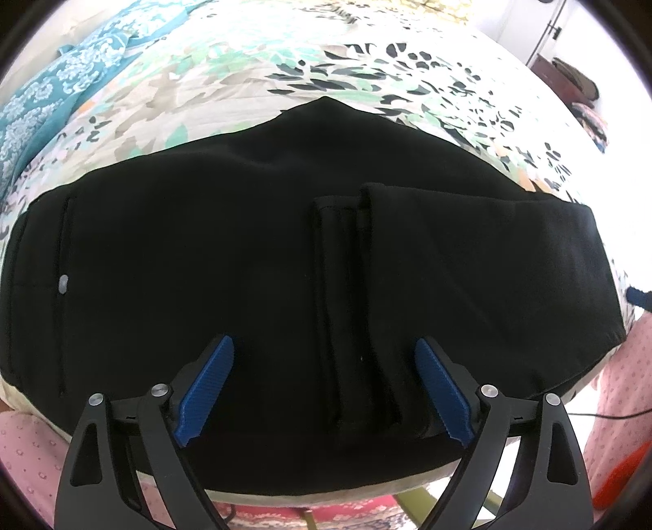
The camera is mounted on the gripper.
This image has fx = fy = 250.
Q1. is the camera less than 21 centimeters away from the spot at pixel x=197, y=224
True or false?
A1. true

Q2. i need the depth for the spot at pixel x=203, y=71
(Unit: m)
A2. 0.248 meters

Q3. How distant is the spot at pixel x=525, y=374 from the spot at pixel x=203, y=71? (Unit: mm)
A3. 485 millimeters

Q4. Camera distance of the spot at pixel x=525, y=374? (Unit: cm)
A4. 11.2 centimeters

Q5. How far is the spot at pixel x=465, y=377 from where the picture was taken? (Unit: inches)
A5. 3.0 inches

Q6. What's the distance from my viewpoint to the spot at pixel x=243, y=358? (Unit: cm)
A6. 11.0 centimeters

